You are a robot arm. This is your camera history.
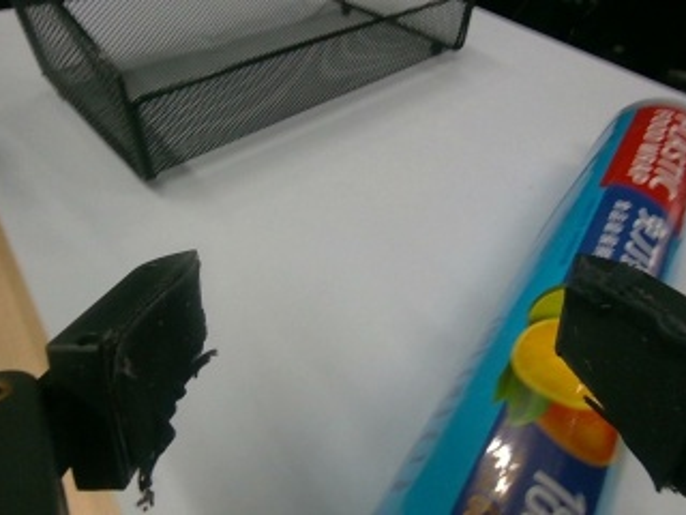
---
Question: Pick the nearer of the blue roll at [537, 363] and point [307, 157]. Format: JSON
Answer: {"answer": "blue roll at [537, 363]"}

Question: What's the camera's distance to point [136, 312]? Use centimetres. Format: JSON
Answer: {"answer_cm": 6.9}

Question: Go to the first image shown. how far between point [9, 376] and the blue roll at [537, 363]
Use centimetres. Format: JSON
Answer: {"answer_cm": 13.9}

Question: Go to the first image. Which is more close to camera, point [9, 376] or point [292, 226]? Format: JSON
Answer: {"answer": "point [9, 376]"}

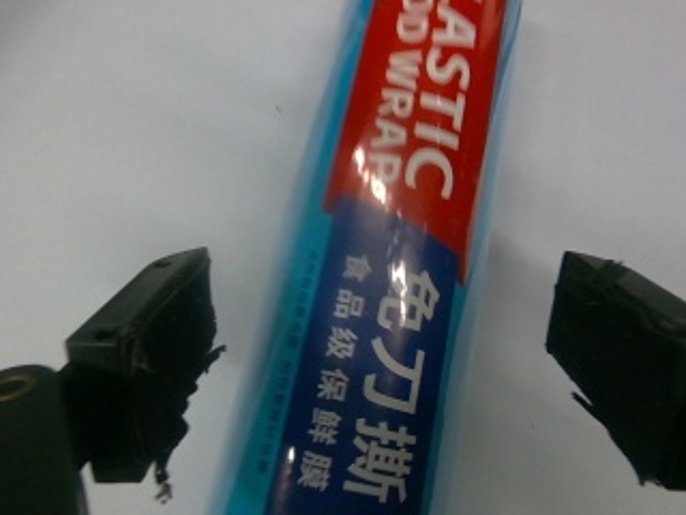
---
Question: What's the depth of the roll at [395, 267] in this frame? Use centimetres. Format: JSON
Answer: {"answer_cm": 10.8}

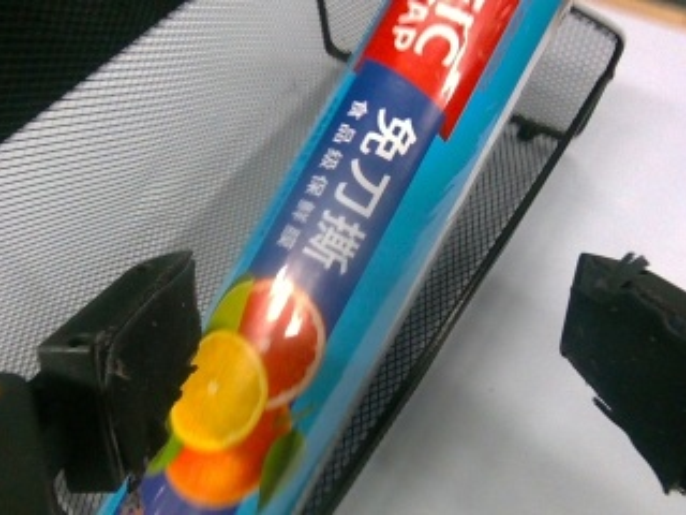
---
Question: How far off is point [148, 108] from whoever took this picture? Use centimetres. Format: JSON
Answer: {"answer_cm": 32.0}

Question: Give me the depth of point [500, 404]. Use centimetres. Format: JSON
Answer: {"answer_cm": 20.6}

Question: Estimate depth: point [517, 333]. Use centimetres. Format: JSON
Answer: {"answer_cm": 22.0}

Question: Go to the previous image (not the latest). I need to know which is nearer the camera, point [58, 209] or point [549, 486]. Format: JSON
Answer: {"answer": "point [549, 486]"}

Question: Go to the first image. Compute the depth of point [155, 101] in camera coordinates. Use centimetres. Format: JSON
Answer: {"answer_cm": 24.6}

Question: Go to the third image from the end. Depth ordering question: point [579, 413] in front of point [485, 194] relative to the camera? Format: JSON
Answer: {"answer": true}

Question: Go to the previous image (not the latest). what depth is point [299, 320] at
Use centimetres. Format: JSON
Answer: {"answer_cm": 10.8}

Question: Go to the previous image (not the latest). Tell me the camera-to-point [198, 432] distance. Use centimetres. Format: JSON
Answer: {"answer_cm": 15.2}

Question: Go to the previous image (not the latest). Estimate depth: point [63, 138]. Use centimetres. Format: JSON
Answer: {"answer_cm": 18.1}

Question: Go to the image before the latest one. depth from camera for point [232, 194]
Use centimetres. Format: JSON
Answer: {"answer_cm": 17.5}

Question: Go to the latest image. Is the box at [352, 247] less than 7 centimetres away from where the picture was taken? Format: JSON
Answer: {"answer": false}

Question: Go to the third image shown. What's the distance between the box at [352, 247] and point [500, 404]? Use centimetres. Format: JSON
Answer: {"answer_cm": 11.9}

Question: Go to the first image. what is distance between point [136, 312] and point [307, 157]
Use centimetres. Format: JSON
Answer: {"answer_cm": 25.5}

